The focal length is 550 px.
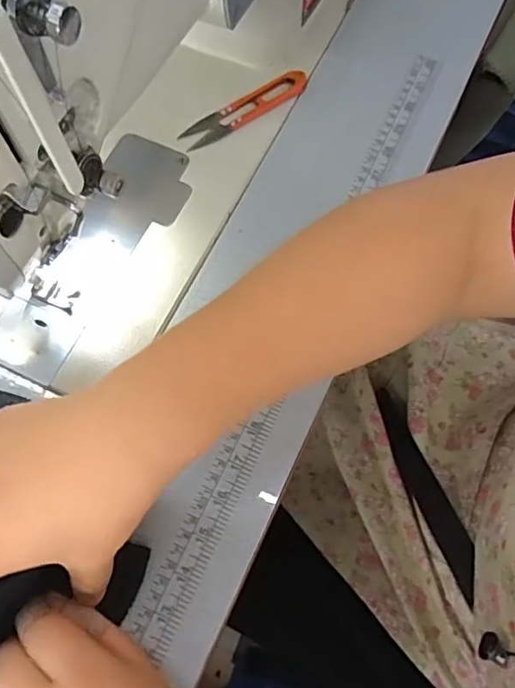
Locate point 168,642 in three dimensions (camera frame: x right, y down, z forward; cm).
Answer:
(-5.4, 17.9, 32.4)

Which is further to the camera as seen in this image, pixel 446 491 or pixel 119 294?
pixel 446 491

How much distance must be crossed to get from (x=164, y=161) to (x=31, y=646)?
364 millimetres

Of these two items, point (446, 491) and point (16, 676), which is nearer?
point (16, 676)

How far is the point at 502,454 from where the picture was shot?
0.44 metres

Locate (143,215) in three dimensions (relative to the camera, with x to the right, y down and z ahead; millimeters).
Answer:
(-91, -102, 443)

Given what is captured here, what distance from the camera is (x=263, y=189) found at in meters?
0.46

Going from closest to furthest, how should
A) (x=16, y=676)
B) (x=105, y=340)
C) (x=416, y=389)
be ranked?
1. (x=16, y=676)
2. (x=105, y=340)
3. (x=416, y=389)

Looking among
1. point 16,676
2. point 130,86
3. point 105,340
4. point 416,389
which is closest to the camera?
point 16,676

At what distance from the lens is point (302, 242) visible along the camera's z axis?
0.28 m

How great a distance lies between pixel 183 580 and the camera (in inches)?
13.31

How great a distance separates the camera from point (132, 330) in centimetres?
40.1

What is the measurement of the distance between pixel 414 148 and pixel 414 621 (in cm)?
38.9

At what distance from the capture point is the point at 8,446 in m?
0.23

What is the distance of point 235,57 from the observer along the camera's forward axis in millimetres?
490

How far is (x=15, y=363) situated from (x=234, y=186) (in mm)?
218

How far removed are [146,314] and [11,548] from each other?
0.685 feet

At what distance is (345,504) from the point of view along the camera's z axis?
54.6 cm

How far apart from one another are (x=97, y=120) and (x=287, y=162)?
0.22 metres

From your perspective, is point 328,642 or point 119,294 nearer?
point 119,294

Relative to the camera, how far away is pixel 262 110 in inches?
18.63

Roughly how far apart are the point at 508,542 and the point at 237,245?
0.28 meters

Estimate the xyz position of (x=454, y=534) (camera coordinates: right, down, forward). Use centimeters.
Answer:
(15.0, 14.6, 42.2)
